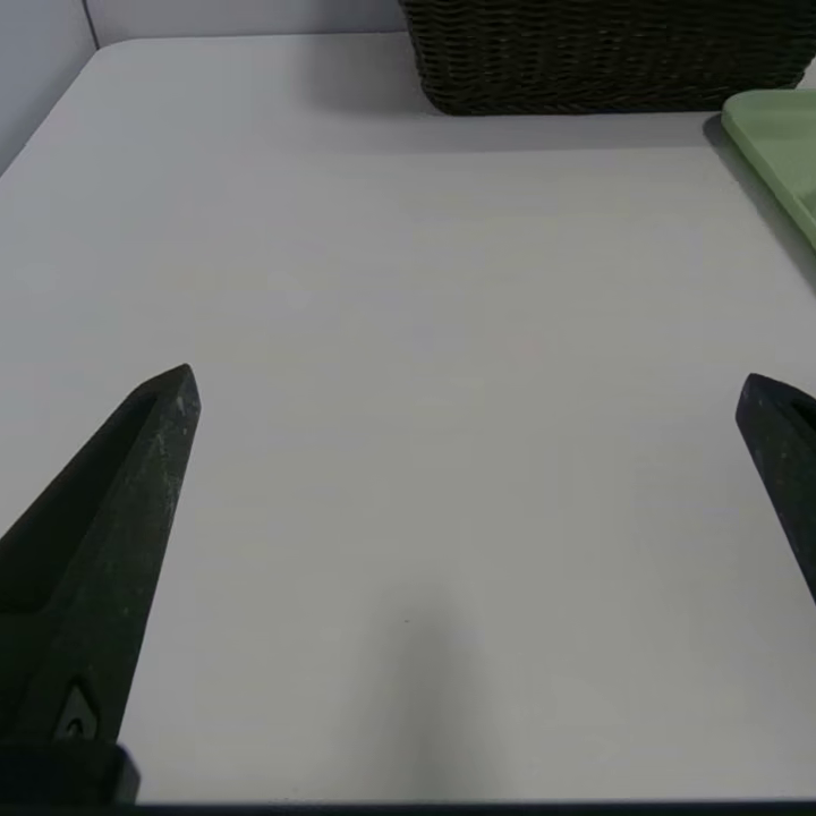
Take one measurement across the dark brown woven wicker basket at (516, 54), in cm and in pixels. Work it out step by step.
Real span ≈ 23.5 cm
Edges: (417, 57), (813, 57)
Span in pixels = 813 − 417 = 396 px
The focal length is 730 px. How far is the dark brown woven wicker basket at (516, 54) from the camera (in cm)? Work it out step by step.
Distance = focal length × real span ÷ span in pixels = 730 × 23.5 ÷ 396 = 43.3 cm
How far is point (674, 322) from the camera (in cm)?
30.9
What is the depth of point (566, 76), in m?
0.437
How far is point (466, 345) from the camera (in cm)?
30.2
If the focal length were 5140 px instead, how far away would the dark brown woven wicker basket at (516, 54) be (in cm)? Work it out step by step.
Distance = focal length × real span ÷ span in pixels = 5140 × 23.5 ÷ 396 = 305.0 cm
